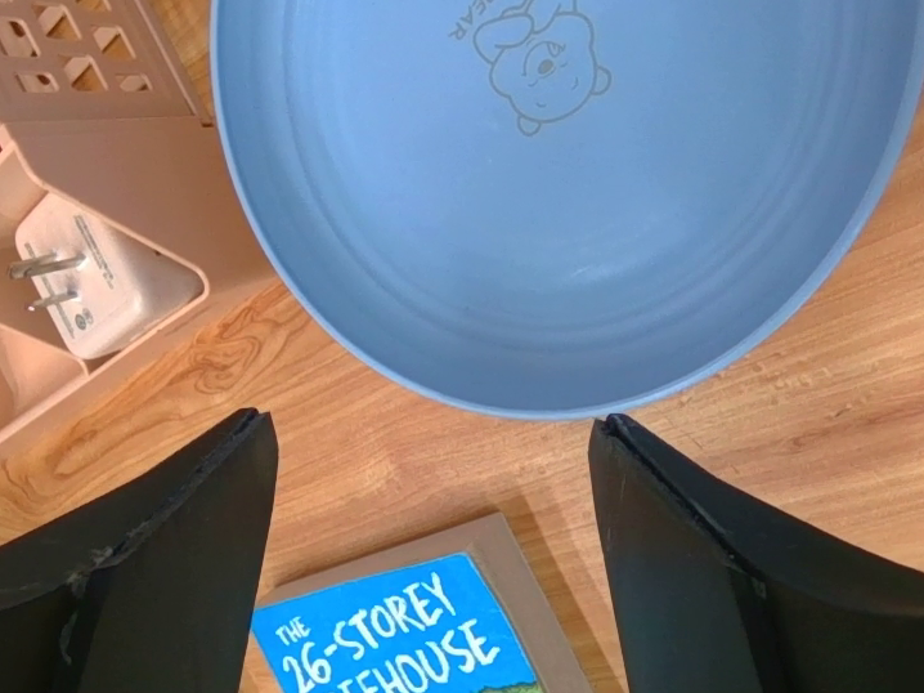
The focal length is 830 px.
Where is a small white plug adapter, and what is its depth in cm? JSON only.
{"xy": [90, 277], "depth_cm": 28.5}
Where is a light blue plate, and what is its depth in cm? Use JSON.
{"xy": [543, 195], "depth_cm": 23.7}
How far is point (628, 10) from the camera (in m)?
0.213
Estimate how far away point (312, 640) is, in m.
0.333
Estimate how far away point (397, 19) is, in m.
0.249
